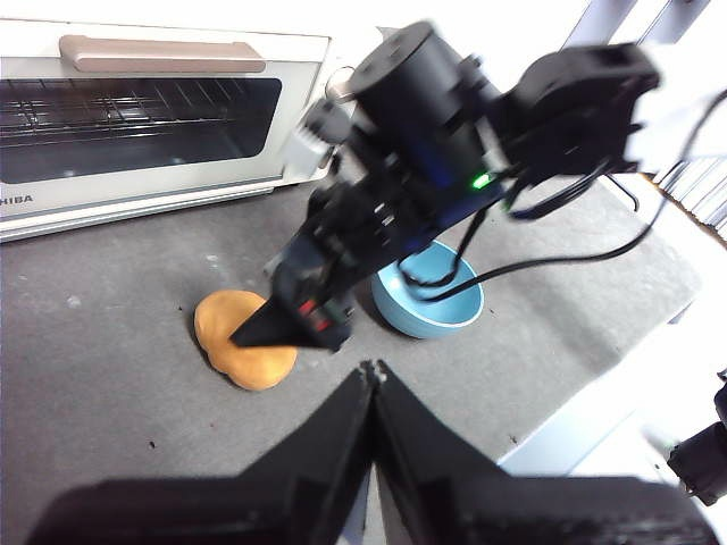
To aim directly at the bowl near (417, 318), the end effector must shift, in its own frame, down.
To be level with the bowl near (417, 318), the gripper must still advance 332mm.
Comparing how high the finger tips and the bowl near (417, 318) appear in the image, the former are lower.
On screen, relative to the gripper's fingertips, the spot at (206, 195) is higher.
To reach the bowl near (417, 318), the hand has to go right.
